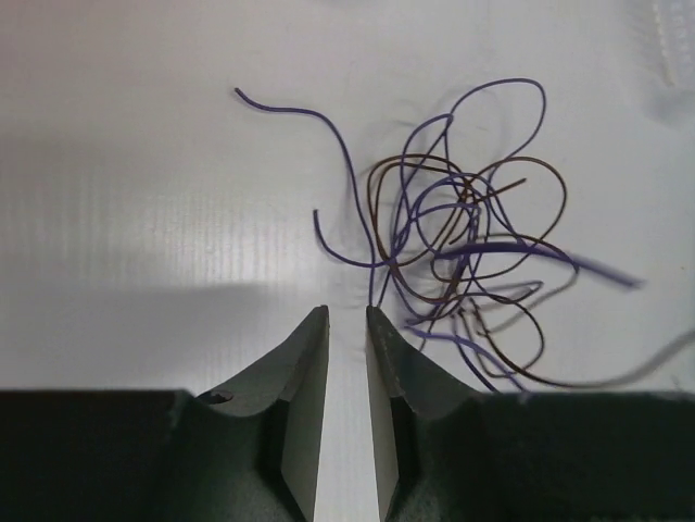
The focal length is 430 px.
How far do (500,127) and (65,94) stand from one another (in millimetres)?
228

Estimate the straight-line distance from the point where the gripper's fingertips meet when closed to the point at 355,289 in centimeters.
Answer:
6.6

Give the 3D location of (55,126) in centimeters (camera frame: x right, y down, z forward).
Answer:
(-9.8, -5.2, 15.1)

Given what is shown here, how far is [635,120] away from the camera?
1.110ft

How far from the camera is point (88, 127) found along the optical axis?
15.6 centimetres

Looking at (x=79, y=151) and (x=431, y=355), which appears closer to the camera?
(x=79, y=151)

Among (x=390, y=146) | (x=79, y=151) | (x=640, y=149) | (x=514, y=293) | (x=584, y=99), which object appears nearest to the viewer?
(x=79, y=151)

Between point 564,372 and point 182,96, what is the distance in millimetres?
305

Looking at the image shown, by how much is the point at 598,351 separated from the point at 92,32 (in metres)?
0.38

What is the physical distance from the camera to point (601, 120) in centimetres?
31.4

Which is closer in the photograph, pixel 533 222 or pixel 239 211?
pixel 239 211

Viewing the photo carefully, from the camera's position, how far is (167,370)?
0.17 meters

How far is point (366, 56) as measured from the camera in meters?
0.21

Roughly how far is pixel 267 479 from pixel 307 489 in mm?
30

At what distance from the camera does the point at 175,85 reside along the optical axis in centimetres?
16.9

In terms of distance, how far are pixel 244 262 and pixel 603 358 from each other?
0.30 meters

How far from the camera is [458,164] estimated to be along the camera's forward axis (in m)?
0.24

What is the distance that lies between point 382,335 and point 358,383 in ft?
0.38

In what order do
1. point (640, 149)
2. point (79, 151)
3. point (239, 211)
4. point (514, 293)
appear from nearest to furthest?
point (79, 151), point (239, 211), point (514, 293), point (640, 149)

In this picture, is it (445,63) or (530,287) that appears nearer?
(445,63)

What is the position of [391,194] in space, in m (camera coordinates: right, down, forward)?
(0.031, -0.040, 0.222)

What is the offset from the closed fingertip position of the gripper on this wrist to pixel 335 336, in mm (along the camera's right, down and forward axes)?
(3, 15, 60)

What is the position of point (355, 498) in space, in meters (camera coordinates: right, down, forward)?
(0.013, 0.120, 0.222)

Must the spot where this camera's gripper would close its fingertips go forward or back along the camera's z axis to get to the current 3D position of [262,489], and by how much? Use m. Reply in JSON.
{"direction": "back", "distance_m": 0.095}

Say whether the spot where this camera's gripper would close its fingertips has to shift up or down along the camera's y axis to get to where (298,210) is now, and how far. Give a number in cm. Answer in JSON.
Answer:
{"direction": "up", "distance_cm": 4.5}

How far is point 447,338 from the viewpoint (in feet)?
0.81

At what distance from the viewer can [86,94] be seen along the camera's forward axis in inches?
6.10
